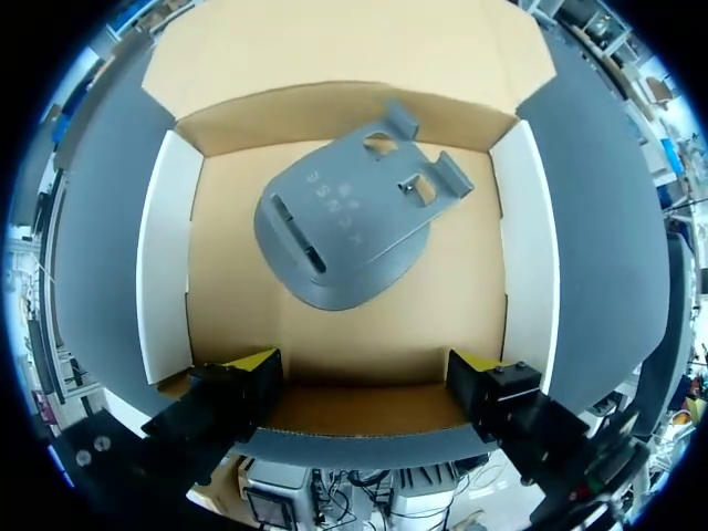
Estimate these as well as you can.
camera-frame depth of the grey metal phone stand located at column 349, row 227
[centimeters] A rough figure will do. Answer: 12 centimeters.
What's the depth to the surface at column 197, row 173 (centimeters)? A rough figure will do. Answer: 13 centimeters.
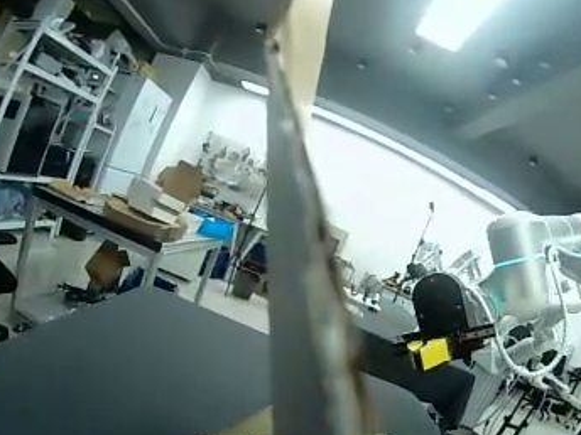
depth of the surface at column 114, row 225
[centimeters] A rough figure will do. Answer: 132 centimeters.
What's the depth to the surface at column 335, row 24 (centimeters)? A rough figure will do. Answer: 356 centimeters.
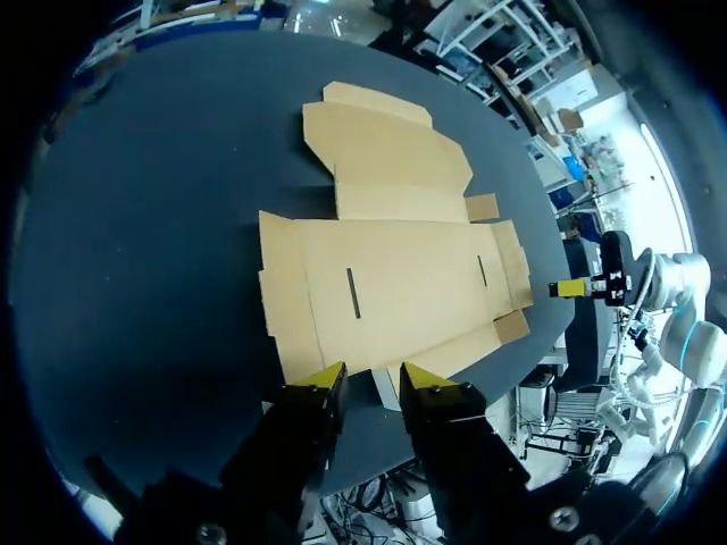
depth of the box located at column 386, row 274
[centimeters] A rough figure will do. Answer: 23 centimeters.
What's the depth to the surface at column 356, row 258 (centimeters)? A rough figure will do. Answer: 22 centimeters.
